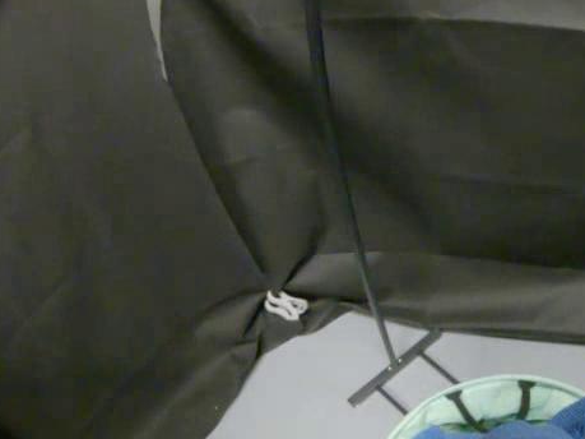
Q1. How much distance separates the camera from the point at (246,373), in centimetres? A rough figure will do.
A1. 102 cm

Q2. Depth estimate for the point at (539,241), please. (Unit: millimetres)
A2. 671 mm

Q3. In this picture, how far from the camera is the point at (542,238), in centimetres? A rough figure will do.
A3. 66 cm

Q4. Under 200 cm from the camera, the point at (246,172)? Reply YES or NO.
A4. YES

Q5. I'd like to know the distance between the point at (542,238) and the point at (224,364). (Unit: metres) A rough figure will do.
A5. 0.88 m

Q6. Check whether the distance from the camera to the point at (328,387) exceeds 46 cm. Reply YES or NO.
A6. YES

